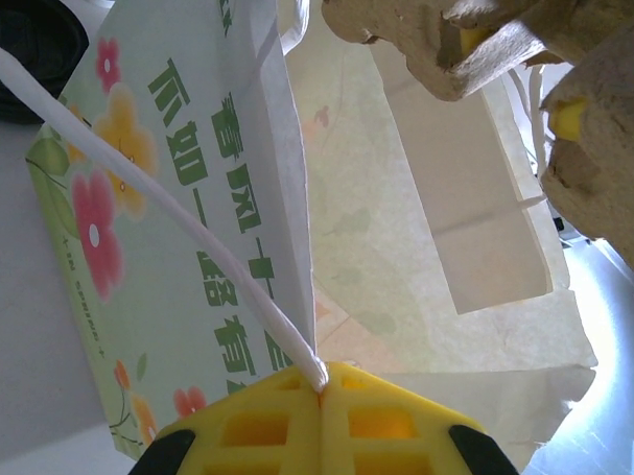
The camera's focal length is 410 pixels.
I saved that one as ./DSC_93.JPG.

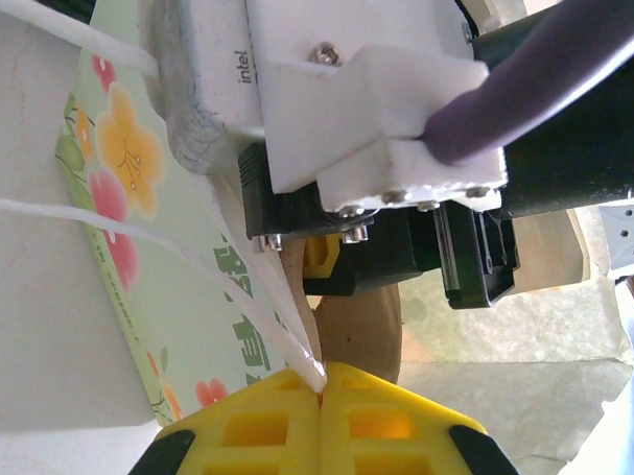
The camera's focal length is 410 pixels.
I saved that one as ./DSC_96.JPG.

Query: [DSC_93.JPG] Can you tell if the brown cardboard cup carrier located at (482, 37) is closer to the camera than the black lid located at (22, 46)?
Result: Yes.
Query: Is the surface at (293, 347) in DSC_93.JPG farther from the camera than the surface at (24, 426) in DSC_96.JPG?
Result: No.
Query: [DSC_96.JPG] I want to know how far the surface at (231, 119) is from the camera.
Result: 6.1cm.
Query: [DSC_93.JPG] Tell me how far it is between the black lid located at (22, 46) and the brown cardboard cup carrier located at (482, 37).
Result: 32.7cm.
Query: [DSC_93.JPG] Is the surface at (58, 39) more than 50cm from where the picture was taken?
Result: No.
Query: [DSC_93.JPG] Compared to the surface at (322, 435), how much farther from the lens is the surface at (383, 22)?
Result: 5.9cm.
